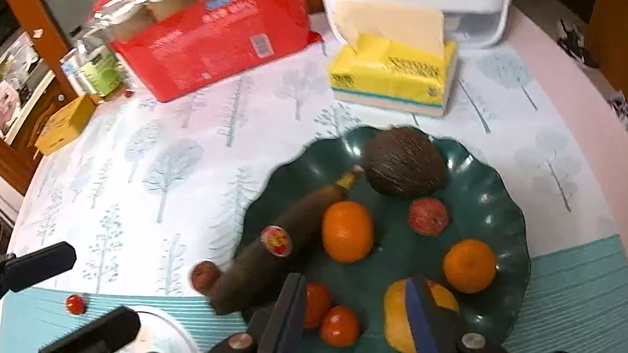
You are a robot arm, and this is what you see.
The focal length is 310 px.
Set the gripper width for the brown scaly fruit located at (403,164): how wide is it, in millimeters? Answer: 63 mm
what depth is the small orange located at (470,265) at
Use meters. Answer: 0.204 m
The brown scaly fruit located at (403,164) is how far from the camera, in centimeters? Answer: 23.5 cm
